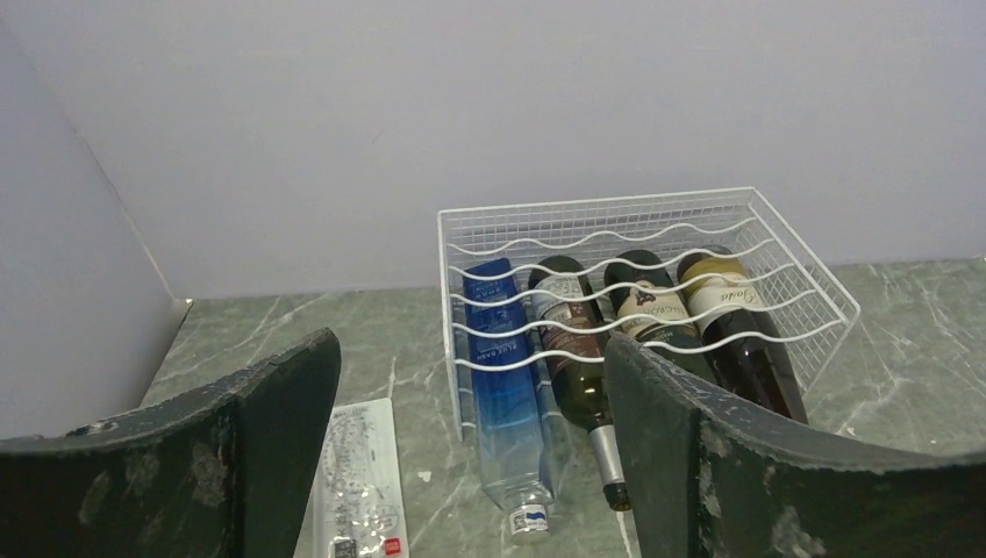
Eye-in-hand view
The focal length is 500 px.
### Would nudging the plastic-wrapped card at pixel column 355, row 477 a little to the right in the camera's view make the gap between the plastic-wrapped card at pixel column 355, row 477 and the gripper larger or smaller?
Smaller.

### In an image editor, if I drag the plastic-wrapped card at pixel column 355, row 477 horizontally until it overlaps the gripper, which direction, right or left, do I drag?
Right.

